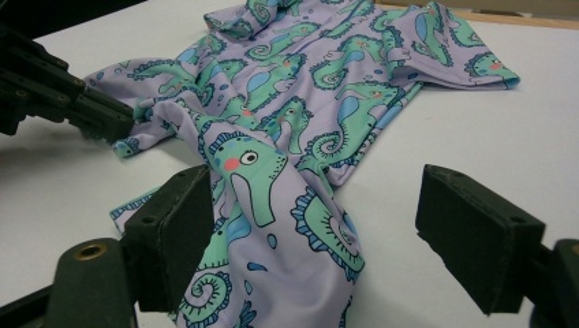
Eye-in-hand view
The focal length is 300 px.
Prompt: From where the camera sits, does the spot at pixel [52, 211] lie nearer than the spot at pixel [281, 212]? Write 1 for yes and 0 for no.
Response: 0

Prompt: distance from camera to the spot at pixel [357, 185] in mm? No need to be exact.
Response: around 184 mm

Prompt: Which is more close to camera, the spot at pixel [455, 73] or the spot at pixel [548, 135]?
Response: the spot at pixel [548, 135]

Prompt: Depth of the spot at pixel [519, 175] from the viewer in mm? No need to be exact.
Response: around 176 mm

